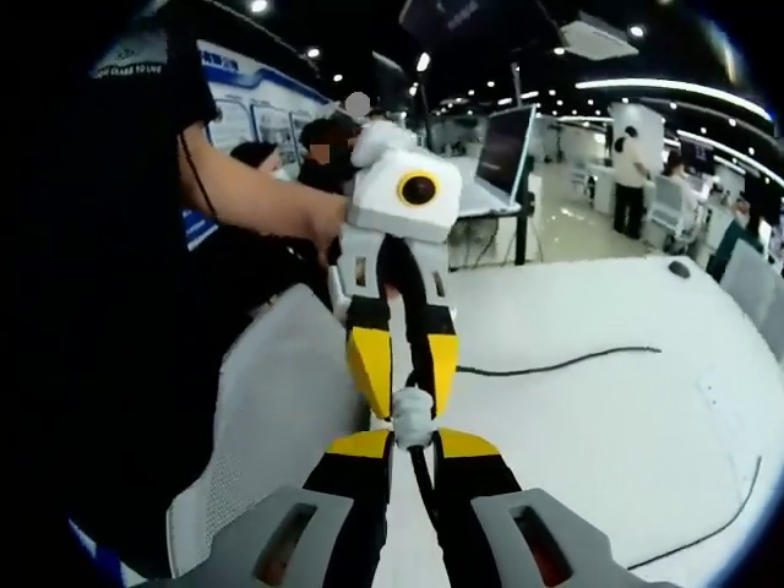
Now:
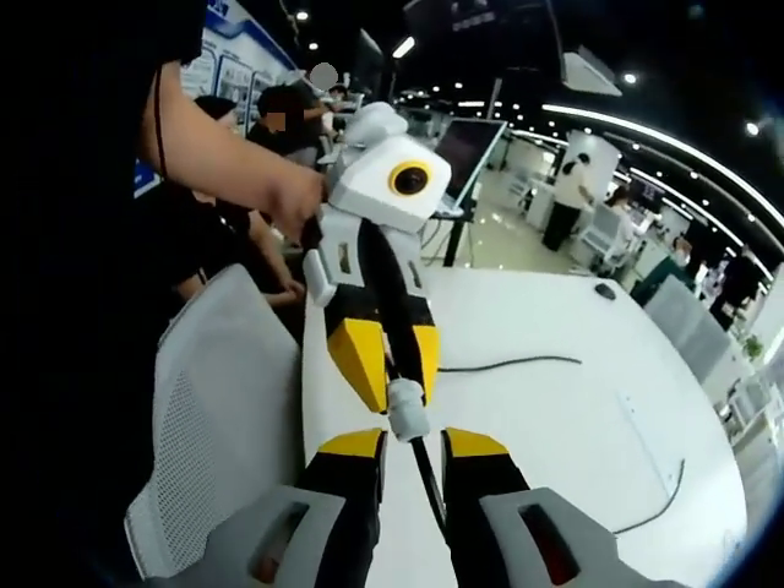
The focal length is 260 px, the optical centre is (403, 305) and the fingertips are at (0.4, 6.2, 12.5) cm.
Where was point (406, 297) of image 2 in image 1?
[425, 306]
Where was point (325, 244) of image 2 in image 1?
[342, 260]
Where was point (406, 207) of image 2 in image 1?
[421, 217]
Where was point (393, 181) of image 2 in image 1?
[402, 194]
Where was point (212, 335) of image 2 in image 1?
[276, 352]
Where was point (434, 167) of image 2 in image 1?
[438, 173]
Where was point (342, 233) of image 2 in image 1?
[362, 249]
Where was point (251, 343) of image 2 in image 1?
[316, 358]
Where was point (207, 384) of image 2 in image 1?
[271, 396]
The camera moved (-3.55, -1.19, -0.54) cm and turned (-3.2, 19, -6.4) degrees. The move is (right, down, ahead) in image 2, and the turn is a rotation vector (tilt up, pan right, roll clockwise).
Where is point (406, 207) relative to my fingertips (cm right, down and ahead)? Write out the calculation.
Same point in image 1: (421, 217)
Lens distortion: small
Without the rotation = (421, 217) rotated by (3.2, -19, 6.4) degrees = (344, 196)
Shift in x = 344 - 406 = -62 px
Pixels from centre = 344 - 403 = -59 px
Depth = (focal length * move right - pixels from centre * move ahead) / shift = (260 * (-3.55) - (-59) * (-0.54)) / (-62) = (-923 - 31.86) / (-62) = -954.86 / (-62) = 15.4 cm
Right of the camera ~ 0.2 cm
Down from the camera ~ -6.1 cm
From the fingertips = (right, down, depth) - fingertips = (0.2, -6.1, 15.4) - (0.4, 6.2, 12.5) = (-0.2, -12.3, 2.9) cm
Would the fingertips close on that exact spot? no
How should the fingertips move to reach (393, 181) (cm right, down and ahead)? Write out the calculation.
Same point in image 1: (402, 194)
Lens distortion: small
Without the rotation = (402, 194) rotated by (3.2, -19, 6.4) degrees = (326, 166)
Shift in x = 326 - 393 = -67 px
Pixels from centre = 326 - 403 = -77 px
Depth = (focal length * move right - pixels from centre * move ahead) / shift = (260 * (-3.55) - (-77) * (-0.54)) / (-67) = (-923 - 41.58) / (-67) = -964.58 / (-67) = 14.4 cm
Right of the camera ~ -0.6 cm
Down from the camera ~ -7.4 cm
From the fingertips = (right, down, depth) - fingertips = (-0.6, -7.4, 14.4) - (0.4, 6.2, 12.5) = (-1.0, -13.6, 1.9) cm
Would the fingertips close on that exact spot? no
